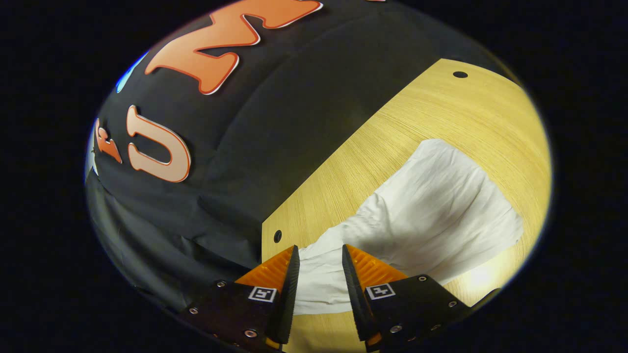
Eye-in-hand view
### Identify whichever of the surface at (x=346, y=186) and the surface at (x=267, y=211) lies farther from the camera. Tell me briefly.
That's the surface at (x=267, y=211).

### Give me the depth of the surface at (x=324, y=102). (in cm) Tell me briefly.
That's 31.6 centimeters.

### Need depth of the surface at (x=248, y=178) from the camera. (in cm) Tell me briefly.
The surface at (x=248, y=178) sits about 44.4 centimeters away.

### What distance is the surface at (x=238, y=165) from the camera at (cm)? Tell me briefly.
I'd say 39.9 centimeters.

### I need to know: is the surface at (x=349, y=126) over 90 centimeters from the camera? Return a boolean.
false

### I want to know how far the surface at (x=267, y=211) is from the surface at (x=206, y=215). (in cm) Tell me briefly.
About 28.6 centimeters apart.

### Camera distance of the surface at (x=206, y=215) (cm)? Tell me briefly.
Close to 54.5 centimeters.

